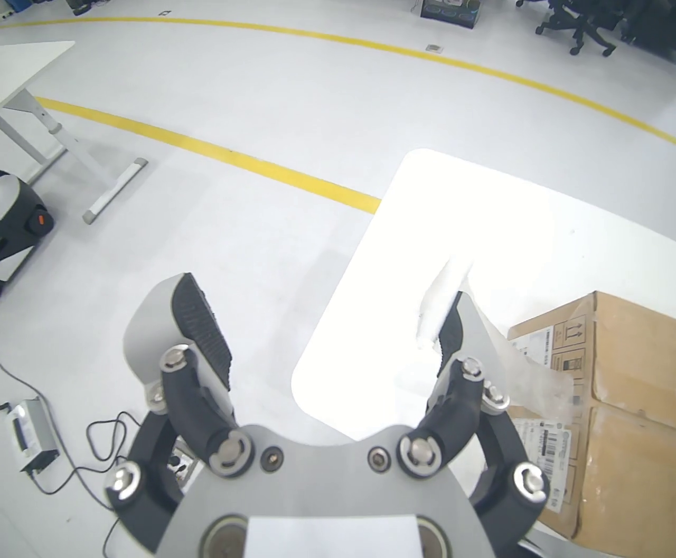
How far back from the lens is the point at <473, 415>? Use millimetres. 71 millimetres
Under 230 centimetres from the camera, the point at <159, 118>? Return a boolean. true
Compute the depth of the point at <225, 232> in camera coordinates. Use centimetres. 119.3 centimetres
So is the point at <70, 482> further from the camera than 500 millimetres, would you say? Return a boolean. true
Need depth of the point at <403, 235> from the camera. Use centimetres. 47.1 centimetres
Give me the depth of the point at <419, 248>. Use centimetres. 45.8 centimetres
